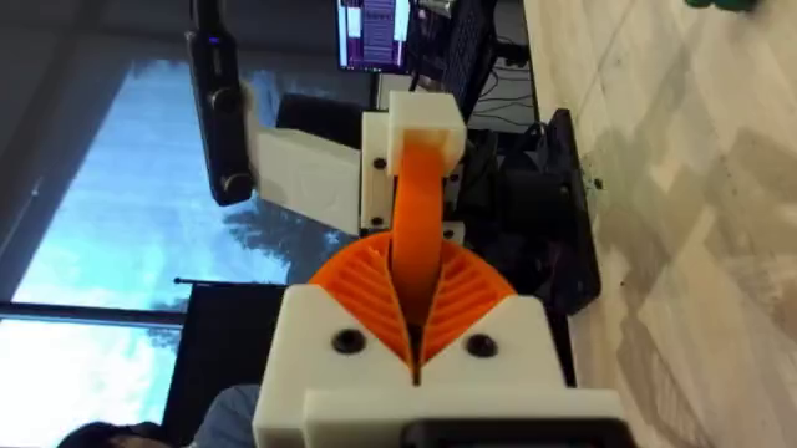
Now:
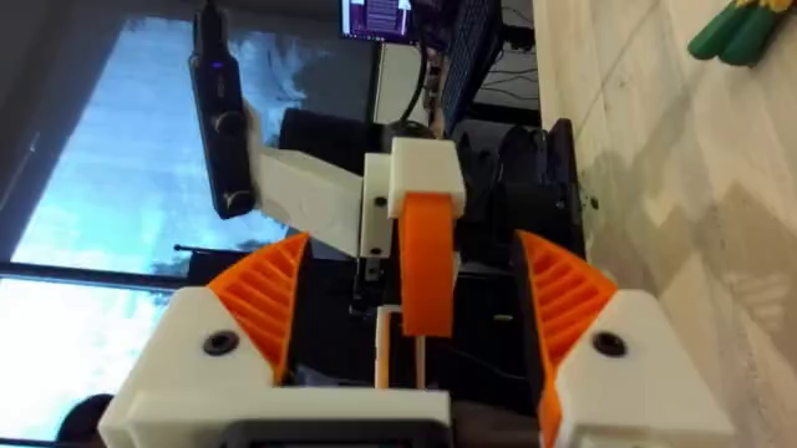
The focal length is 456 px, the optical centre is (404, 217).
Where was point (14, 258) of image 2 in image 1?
[14, 298]
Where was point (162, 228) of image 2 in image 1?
[163, 263]
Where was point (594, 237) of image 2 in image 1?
[600, 217]
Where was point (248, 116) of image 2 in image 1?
[245, 93]
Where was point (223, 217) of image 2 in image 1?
[222, 202]
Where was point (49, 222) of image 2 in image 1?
[50, 261]
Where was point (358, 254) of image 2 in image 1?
[358, 228]
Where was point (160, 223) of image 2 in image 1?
[160, 259]
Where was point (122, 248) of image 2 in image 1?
[123, 285]
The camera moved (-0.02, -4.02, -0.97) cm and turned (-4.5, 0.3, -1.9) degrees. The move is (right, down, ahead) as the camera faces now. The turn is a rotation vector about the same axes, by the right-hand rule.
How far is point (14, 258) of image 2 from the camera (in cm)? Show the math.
In image 1: (14, 298)
Lens distortion: small
Corrected for the turn = (14, 298) rotated by (4.5, -0.3, 1.9) degrees = (12, 249)
Shift in y = 249 - 258 = -9 px, too small to triangulate
Estimated depth ≈ 229.7 cm
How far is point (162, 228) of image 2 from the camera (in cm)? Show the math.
In image 1: (163, 263)
Lens distortion: small
Corrected for the turn = (163, 263) rotated by (4.5, -0.3, 1.9) degrees = (160, 219)
Shift in y = 219 - 228 = -9 px, too small to triangulate
Estimated depth ≈ 240.3 cm
